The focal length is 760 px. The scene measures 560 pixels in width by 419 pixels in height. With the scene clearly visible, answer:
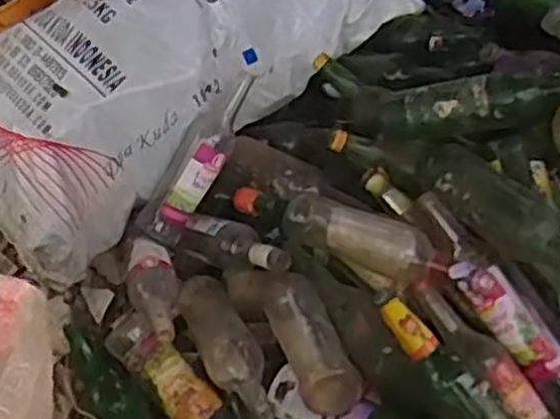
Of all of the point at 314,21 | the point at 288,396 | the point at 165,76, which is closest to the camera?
the point at 288,396

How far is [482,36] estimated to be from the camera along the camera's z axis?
1.141 meters

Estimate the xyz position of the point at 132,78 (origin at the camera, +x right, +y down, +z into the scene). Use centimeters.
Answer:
(-20.3, -18.2, 103.0)

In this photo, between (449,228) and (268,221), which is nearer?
(449,228)

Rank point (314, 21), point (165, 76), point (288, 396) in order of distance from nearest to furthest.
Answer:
point (288, 396), point (165, 76), point (314, 21)

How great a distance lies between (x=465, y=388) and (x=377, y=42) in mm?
555

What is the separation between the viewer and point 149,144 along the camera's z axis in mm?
1072

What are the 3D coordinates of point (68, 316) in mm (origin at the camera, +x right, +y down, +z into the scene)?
(-323, 165, 1139)

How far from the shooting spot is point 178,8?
42.08 inches

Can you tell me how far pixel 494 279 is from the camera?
94.1 centimetres

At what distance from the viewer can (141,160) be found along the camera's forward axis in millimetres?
1076

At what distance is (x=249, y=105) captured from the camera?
1.196 meters

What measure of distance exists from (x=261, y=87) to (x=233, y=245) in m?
0.258

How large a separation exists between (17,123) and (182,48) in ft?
0.840

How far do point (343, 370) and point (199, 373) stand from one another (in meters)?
0.203

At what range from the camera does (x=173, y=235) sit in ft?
3.666

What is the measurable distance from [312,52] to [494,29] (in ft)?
0.834

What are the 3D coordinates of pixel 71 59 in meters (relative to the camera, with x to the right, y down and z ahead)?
(-0.291, -0.210, 1.025)

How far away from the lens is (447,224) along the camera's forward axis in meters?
0.994

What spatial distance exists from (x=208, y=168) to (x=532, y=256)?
42.3 cm

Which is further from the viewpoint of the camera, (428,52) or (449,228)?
(428,52)

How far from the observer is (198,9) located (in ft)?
3.538

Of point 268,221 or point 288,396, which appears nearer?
point 288,396
